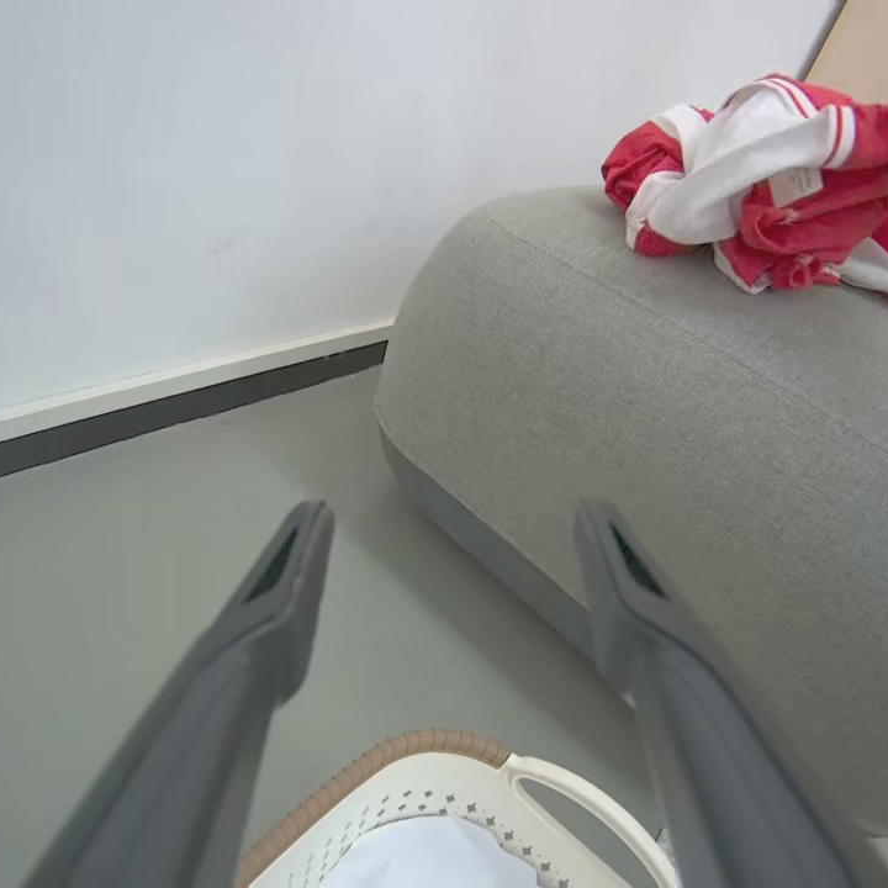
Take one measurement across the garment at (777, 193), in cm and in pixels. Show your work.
Actual size ~ 12.7 cm
Edge pixels: (766, 288), (791, 79)
Size in the image = sqrt((791 - 766)**2 + (288 - 79)**2) = 210 px
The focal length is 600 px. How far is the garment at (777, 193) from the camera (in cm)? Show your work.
Distance from the camera = focal length * actual size / size in the image = 600 * 12.7 / 210 = 36.3 cm
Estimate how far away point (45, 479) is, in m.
0.549
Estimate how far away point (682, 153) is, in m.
0.418
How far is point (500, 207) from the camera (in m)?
0.483
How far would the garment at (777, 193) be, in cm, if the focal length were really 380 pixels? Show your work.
Distance from the camera = focal length * actual size / size in the image = 380 * 12.7 / 210 = 23.0 cm
